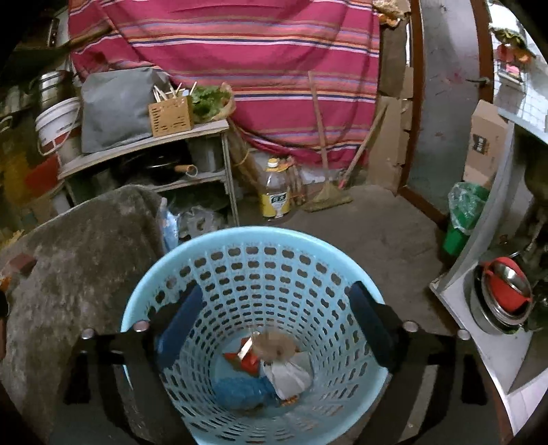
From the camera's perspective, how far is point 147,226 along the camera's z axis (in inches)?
13.00

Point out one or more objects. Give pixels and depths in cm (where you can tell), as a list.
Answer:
- oil bottle (274,192): 102.6 cm
- broom (325,192): 123.0 cm
- white wad (291,375): 26.2 cm
- brown crumpled rag (274,346)
- grey table (75,260)
- light blue perforated basket (260,253): 27.2 cm

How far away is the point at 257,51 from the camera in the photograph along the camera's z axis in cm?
79.6

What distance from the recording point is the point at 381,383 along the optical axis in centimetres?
10.9

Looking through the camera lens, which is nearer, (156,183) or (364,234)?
(156,183)

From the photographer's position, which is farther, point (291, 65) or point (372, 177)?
point (372, 177)

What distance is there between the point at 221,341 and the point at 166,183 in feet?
2.156

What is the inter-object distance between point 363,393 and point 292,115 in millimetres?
1207

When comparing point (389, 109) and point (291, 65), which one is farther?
point (389, 109)

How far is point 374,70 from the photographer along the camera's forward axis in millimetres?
973

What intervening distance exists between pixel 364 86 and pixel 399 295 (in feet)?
3.964

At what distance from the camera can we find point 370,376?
12.4cm

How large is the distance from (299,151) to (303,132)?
120 mm

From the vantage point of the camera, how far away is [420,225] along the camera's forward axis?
1.071 meters

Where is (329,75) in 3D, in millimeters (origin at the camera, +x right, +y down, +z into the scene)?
(319, -871, 971)

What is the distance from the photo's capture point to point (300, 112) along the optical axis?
1065 millimetres

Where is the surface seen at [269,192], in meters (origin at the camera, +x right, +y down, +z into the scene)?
(-0.028, -0.158, 1.022)

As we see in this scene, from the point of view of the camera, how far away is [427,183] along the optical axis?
3.572 feet
